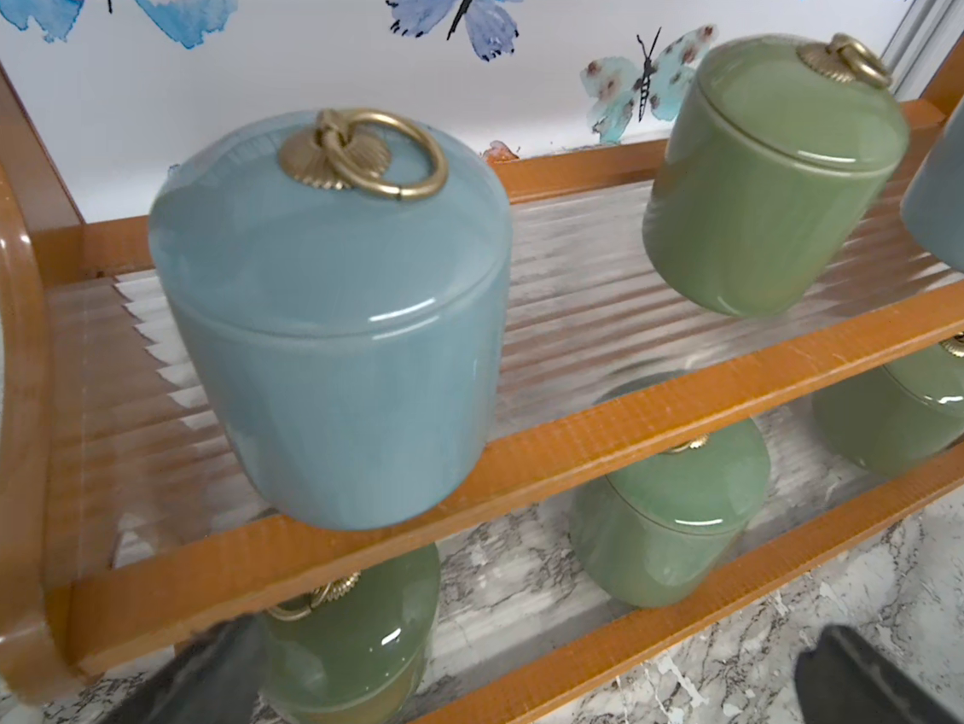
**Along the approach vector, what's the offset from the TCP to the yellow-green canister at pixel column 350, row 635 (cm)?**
6.7cm

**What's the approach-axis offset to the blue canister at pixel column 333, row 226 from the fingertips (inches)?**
1.6in

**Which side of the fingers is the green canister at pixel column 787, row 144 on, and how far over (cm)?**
Right: 8.2cm

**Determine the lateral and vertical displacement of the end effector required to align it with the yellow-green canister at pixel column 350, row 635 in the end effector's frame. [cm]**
Left: 6.0cm; down: 9.0cm

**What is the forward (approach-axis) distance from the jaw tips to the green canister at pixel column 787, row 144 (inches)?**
4.8in

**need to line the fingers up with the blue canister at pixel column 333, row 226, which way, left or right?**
Left

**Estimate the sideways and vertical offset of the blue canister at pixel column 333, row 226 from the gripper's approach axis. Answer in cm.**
Left: 3.6cm; up: 5.4cm

